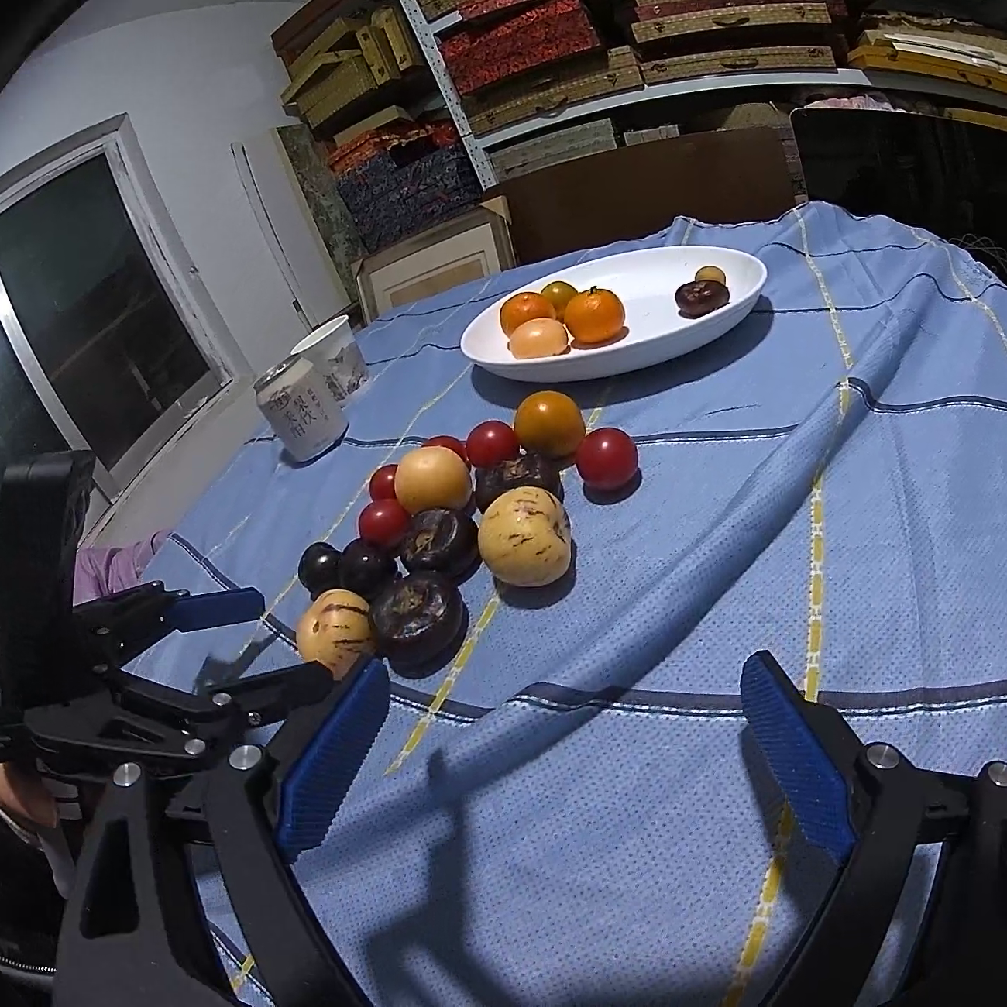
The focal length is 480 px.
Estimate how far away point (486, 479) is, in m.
0.240
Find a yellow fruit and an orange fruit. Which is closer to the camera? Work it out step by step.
Yellow fruit: pixel (523, 533), depth ≈ 18.2 cm
Orange fruit: pixel (596, 312), depth ≈ 32.6 cm
Comparison: 18.2 < 32.6
Answer: yellow fruit
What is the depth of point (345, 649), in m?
0.181
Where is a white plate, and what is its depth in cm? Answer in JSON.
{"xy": [643, 277], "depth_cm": 42.4}
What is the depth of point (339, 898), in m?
0.121
